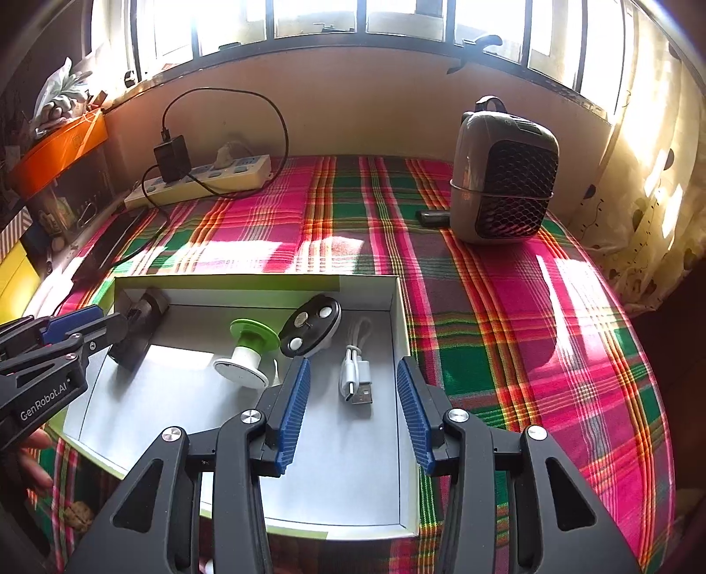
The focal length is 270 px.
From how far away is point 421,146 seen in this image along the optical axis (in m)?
0.405

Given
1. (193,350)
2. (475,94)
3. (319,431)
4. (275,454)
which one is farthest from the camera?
(475,94)

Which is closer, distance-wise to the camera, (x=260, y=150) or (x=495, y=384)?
(x=495, y=384)

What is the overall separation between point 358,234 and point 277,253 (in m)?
0.080

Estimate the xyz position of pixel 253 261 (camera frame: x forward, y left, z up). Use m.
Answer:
(0.232, 0.088, 0.031)

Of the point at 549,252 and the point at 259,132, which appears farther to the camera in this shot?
the point at 259,132

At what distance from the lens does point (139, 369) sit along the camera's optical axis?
15.5 centimetres

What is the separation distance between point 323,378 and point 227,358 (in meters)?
0.068

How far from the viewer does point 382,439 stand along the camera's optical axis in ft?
0.446

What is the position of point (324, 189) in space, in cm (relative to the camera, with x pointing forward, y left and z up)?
(33.1, 3.4, 13.8)

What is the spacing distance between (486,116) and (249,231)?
0.254m

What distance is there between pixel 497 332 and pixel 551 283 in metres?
0.110

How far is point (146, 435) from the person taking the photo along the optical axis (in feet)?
0.408

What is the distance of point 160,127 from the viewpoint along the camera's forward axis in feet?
1.133

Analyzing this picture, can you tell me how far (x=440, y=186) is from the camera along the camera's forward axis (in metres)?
0.346

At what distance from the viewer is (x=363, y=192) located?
0.325 meters

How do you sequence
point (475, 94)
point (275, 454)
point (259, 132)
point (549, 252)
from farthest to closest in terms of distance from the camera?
point (259, 132), point (475, 94), point (549, 252), point (275, 454)

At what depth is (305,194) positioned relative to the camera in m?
0.319

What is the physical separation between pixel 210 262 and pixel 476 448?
0.822 ft

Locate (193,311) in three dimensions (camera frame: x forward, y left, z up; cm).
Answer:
(19.2, 12.6, -1.3)

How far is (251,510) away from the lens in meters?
0.043

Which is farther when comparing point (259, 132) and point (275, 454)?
point (259, 132)

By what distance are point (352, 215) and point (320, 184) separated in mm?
92
